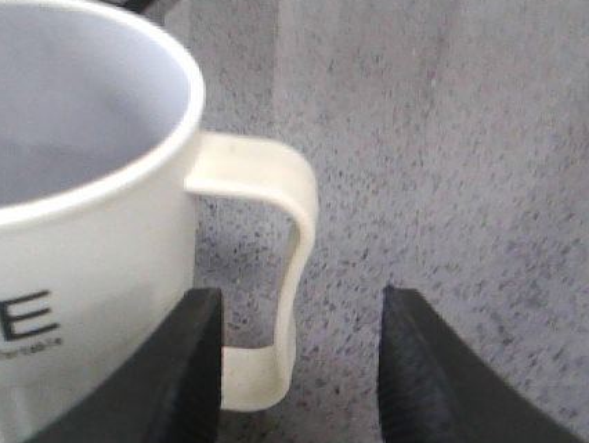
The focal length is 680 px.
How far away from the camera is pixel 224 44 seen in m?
0.351

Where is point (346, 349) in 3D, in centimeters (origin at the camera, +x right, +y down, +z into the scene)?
(1.6, 3.9, 21.3)

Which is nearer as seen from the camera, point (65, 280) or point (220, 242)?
point (65, 280)

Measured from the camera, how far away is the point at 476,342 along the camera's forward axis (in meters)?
0.220

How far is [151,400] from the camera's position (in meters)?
0.079

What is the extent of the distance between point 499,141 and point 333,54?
101 mm

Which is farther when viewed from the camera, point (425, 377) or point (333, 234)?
point (333, 234)

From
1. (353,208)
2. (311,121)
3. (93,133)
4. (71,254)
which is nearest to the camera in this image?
(71,254)

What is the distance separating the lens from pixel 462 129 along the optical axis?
0.313 metres

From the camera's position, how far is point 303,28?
1.227 feet

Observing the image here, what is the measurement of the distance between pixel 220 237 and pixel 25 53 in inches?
3.98

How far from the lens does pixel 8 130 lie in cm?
17.0

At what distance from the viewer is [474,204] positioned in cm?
27.1

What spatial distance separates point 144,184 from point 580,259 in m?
0.190

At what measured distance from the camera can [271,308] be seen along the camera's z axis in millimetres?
222

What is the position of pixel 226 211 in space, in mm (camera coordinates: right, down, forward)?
(-26, -4, 254)

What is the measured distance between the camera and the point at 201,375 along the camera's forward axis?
0.094m

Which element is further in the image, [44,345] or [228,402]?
[228,402]

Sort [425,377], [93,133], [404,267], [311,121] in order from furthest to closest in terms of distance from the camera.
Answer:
[311,121] > [404,267] > [93,133] > [425,377]

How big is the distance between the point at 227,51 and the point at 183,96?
0.692ft

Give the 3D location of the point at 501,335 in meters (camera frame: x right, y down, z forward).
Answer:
(0.067, 0.037, 0.223)

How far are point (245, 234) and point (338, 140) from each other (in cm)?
7.4
